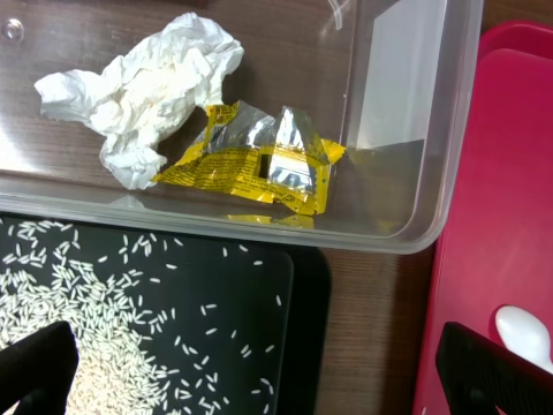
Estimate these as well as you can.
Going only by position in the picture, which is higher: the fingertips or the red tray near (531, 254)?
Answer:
The red tray near (531, 254)
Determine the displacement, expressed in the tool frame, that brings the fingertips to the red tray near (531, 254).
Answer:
Right by 204 millimeters, down by 81 millimeters, forward by 165 millimeters
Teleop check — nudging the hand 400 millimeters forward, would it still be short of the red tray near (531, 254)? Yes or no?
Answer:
No
